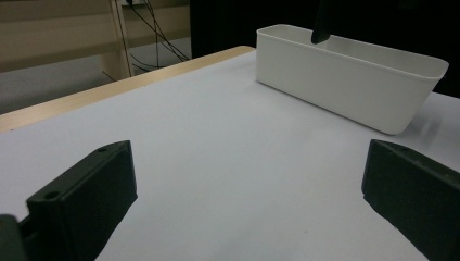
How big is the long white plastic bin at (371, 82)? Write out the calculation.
Physical size ~ 25.5 cm
Edges: (256, 61), (424, 98)
Size in the image = sqrt((424 - 256)**2 + (98 - 61)**2) = 172 px
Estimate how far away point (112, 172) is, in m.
0.072
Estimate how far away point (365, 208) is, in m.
0.236
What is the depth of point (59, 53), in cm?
137.0
